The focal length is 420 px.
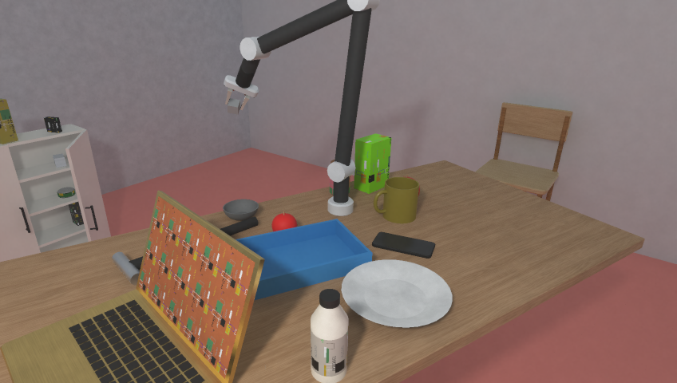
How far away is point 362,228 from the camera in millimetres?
1101

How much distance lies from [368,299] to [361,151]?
1.842 feet

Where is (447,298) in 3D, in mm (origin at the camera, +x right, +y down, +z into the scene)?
(209, 204, 810)

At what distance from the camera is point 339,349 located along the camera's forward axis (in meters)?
0.624

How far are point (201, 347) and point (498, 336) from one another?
1.695 m

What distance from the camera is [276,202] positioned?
4.067 ft

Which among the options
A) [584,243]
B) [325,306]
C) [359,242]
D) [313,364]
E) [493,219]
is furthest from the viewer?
[493,219]

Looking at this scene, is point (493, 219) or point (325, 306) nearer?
point (325, 306)

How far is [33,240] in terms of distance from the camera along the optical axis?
2.230 m

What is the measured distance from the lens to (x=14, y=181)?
2092mm

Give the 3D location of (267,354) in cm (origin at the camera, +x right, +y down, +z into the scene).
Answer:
(-11.6, 26.9, 69.6)

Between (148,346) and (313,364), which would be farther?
(148,346)

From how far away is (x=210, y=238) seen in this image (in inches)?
26.62

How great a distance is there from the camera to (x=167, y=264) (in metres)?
0.759

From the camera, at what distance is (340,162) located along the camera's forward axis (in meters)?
1.111

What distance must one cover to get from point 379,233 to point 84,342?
65.3 centimetres

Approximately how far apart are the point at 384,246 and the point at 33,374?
2.268 ft
